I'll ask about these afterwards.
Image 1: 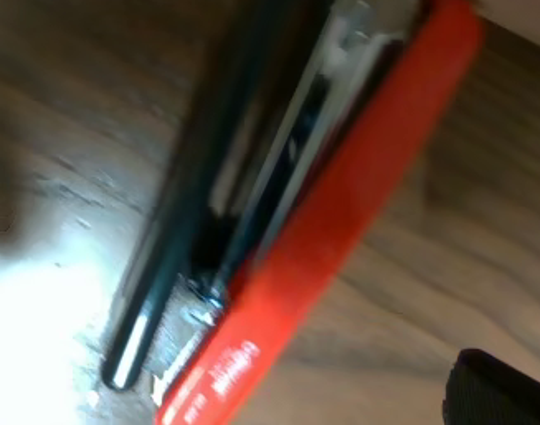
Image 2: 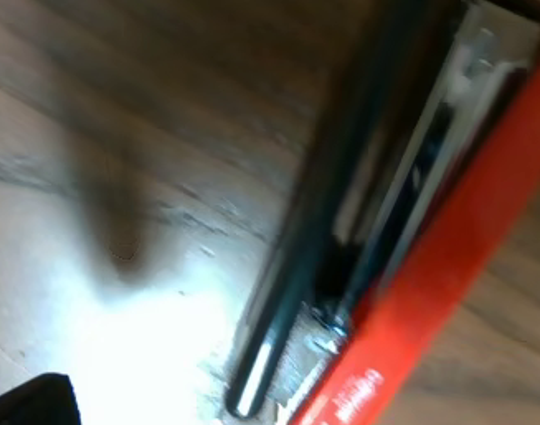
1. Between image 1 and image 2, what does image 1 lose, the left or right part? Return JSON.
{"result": "left"}
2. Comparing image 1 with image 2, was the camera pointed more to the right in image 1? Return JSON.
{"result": "yes"}
